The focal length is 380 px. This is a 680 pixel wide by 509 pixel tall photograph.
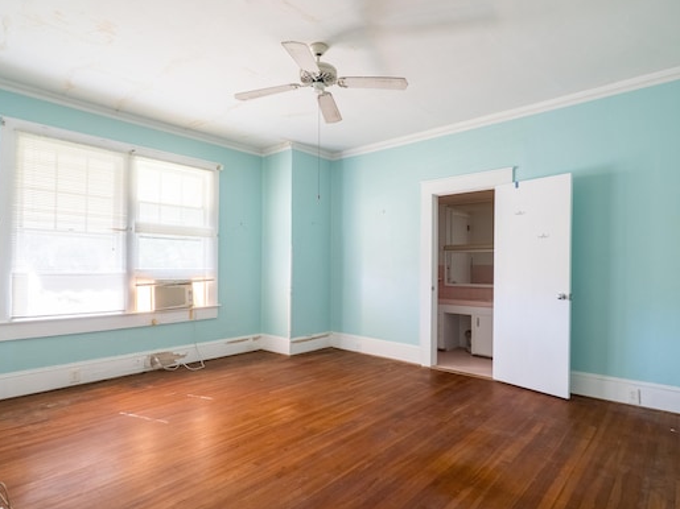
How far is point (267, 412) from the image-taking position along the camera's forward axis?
3.29 meters

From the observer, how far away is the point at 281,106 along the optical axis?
4143 mm

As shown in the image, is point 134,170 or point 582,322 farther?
point 134,170

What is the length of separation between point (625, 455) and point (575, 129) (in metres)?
2.94

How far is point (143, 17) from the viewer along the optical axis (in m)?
2.70

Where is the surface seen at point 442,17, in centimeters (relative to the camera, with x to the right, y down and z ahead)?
(71, -162, 267)

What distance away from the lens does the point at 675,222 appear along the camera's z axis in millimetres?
3297

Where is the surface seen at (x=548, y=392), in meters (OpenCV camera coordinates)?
(2.04, 1.35, 3.69)

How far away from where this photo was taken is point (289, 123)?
15.4 ft

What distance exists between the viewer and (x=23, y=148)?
3736 mm

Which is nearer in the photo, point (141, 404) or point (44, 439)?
point (44, 439)

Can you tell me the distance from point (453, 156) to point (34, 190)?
177 inches

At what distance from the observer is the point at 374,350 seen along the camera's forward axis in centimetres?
538

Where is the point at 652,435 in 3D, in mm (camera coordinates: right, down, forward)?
(2352, 1366, 2822)

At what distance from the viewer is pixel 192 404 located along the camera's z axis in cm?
348

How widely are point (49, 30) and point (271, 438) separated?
3.40 metres

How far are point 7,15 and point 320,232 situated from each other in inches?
154

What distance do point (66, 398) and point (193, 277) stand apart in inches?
74.7

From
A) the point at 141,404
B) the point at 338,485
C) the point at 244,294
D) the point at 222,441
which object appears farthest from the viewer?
the point at 244,294

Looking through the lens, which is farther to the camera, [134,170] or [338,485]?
[134,170]

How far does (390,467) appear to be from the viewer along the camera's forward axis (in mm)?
2392

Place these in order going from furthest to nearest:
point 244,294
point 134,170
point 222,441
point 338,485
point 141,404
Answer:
1. point 244,294
2. point 134,170
3. point 141,404
4. point 222,441
5. point 338,485

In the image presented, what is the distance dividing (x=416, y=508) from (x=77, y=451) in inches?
89.9
